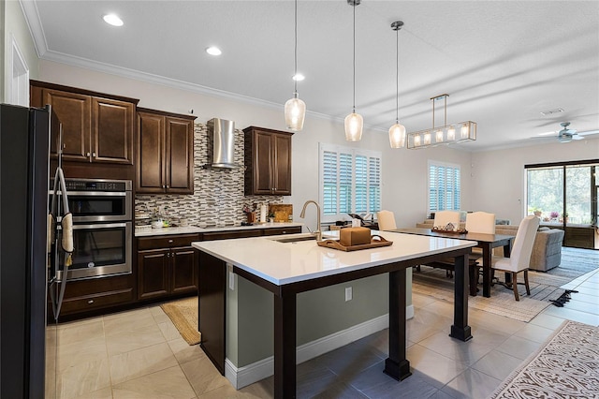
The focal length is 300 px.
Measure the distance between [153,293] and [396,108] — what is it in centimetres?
483

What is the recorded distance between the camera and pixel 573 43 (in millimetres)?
3133

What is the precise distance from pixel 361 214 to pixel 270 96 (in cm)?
317

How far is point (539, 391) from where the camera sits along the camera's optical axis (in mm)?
2004

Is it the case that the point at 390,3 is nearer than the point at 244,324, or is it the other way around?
the point at 244,324

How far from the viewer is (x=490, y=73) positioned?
391 cm

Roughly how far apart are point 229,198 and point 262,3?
2840 millimetres

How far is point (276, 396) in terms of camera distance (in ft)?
5.25

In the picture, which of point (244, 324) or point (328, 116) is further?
point (328, 116)

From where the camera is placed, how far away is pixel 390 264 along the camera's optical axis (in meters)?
1.95

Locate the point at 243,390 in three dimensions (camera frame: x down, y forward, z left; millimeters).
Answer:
(1295, 2035, 379)

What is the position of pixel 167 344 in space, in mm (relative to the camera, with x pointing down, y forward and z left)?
(1293, 2676, 1184)

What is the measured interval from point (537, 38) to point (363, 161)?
12.5 ft

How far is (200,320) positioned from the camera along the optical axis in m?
2.62

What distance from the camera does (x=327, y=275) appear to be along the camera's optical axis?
1.62 m

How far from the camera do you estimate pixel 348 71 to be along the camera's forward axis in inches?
153

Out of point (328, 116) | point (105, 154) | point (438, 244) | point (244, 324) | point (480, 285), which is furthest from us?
point (328, 116)

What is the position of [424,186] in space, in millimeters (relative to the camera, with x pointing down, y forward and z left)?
(-337, 7984, -3333)

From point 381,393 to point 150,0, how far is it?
11.5ft

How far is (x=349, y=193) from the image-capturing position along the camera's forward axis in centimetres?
634

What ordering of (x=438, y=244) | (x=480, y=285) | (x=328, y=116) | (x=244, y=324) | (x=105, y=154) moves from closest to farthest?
(x=244, y=324)
(x=438, y=244)
(x=105, y=154)
(x=480, y=285)
(x=328, y=116)

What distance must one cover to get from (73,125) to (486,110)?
6342 mm

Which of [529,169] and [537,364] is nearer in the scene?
[537,364]
